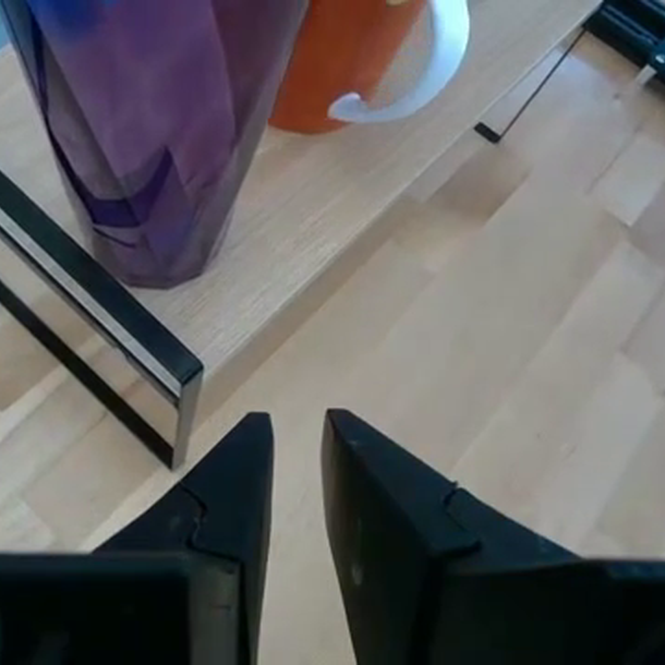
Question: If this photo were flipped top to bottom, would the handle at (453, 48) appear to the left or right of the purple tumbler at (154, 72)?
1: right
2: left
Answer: 1

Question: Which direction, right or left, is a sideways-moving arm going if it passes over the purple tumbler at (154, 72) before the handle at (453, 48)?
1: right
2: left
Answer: 1

